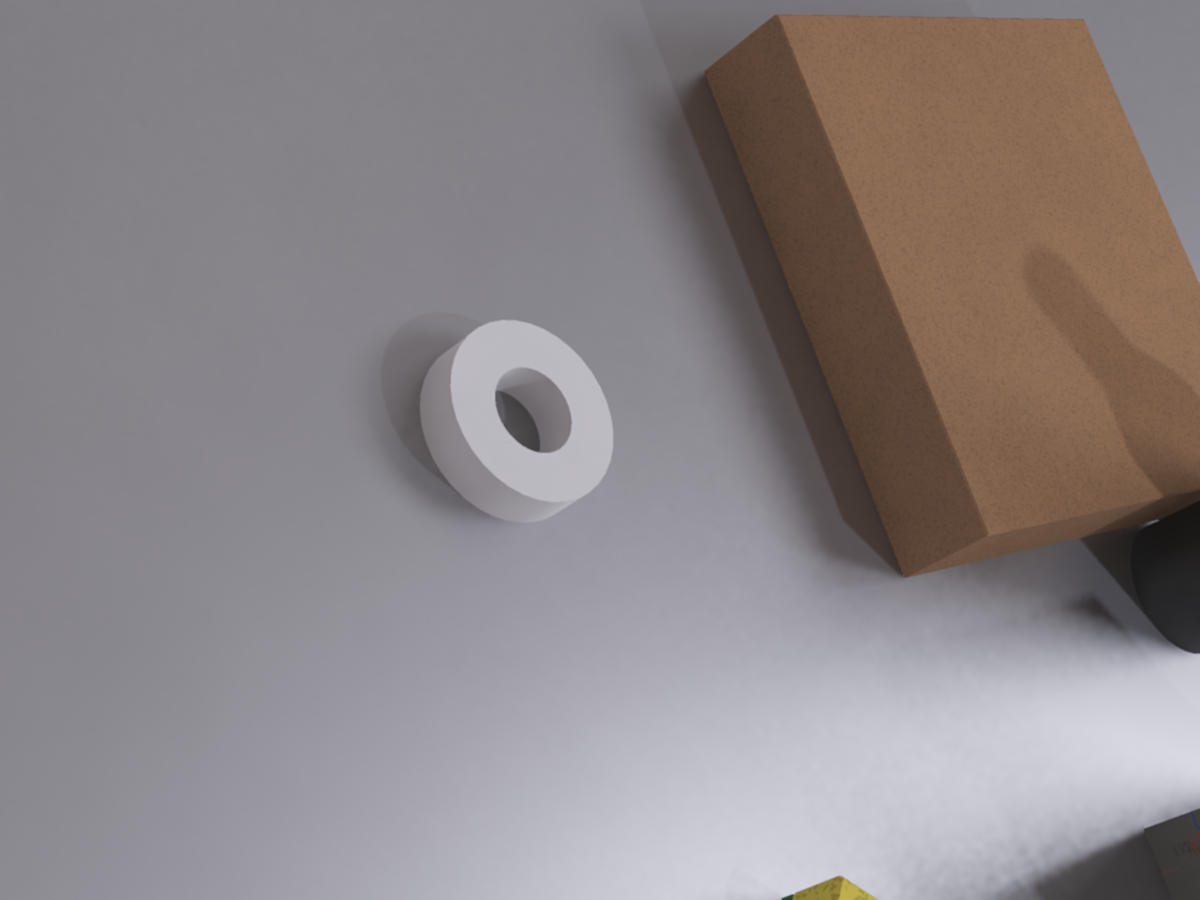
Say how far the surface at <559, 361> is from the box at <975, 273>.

About 20.6 cm.

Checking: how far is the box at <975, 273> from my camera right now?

About 95.2 cm.

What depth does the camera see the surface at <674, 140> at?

About 94.6 cm.

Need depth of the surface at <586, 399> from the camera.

About 83.3 cm.

